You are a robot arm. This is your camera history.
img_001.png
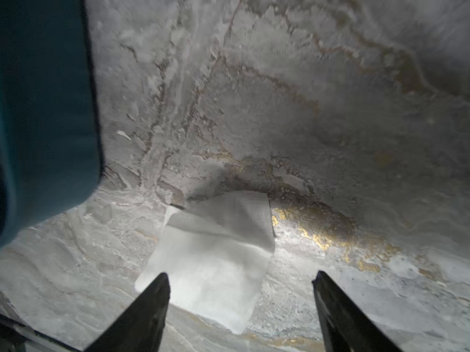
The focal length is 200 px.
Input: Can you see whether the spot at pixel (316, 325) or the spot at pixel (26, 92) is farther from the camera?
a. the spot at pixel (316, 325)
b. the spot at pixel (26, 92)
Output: a.
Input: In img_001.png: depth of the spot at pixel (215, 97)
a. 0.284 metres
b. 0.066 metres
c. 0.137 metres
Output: c.
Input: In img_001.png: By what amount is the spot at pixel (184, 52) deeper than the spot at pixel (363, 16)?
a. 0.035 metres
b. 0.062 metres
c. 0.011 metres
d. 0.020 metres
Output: a.
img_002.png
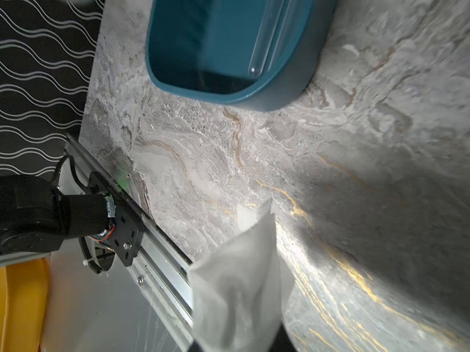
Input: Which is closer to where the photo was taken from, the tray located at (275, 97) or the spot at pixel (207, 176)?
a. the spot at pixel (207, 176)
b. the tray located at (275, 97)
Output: b.
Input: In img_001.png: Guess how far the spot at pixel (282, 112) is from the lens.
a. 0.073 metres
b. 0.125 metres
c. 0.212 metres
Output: b.
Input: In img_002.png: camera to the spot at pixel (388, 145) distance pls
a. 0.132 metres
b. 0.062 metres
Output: a.
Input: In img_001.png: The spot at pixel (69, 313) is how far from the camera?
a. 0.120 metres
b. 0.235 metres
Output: b.
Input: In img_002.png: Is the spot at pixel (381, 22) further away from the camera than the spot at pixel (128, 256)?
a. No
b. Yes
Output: a.
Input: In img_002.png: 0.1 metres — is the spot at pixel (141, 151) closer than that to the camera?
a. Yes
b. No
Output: b.
